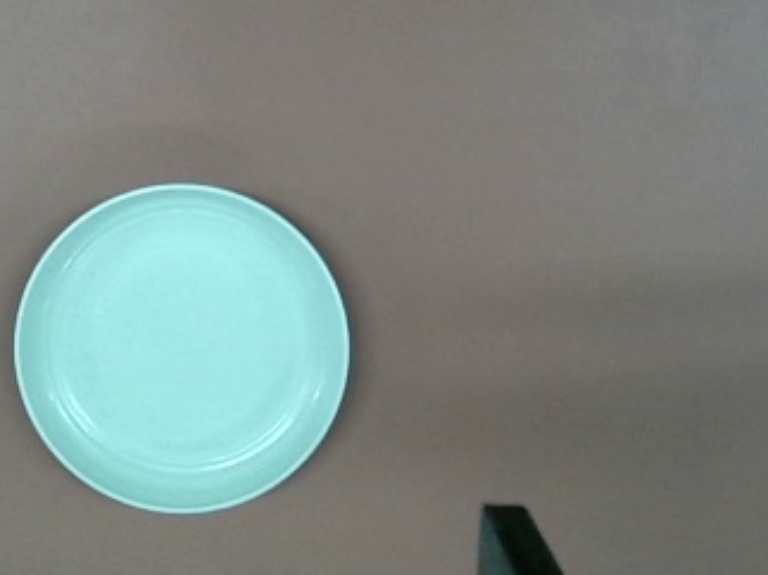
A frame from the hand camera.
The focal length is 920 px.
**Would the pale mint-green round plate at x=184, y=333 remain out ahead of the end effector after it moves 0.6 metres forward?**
No

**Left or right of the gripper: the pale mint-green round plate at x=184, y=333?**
Left

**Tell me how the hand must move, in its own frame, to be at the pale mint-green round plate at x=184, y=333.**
Left by 0.042 metres, then down by 0.076 metres, then forward by 0.397 metres

